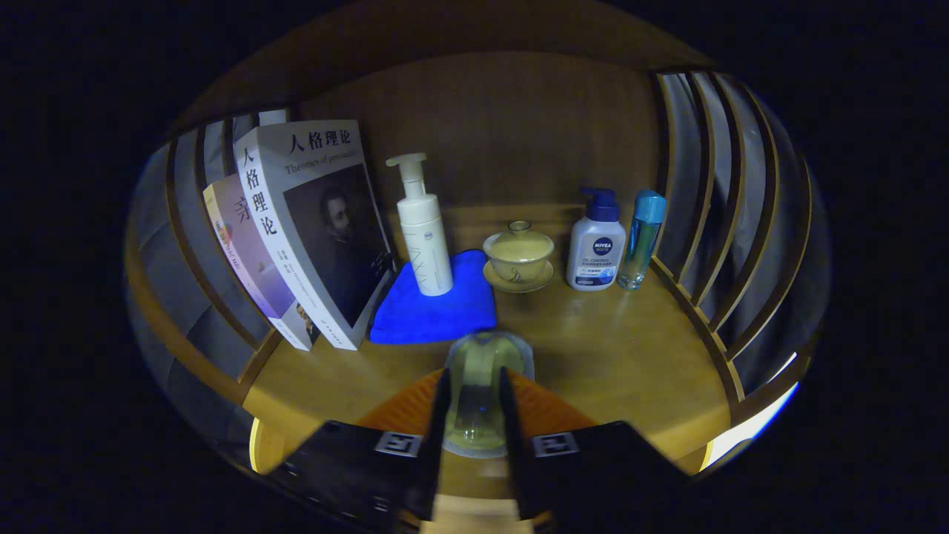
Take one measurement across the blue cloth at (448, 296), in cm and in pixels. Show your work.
Actual size ≈ 12.5 cm
Endpoints: (378, 309), (490, 289)
Size in the image = √((490 − 378)² + (309 − 289)²) = 114 px
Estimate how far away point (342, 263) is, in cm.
21.6
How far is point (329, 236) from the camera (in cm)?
19.5
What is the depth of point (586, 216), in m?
0.23
